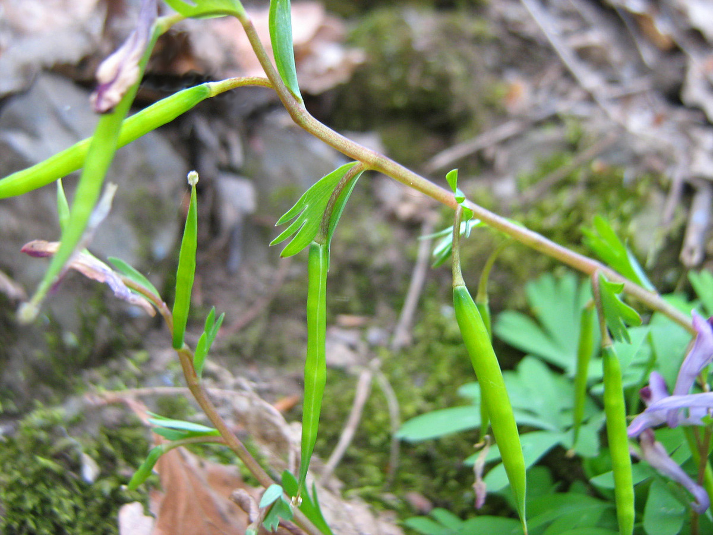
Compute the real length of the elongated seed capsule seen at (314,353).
2.2 cm
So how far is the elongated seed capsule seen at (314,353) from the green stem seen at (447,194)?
1.9 cm
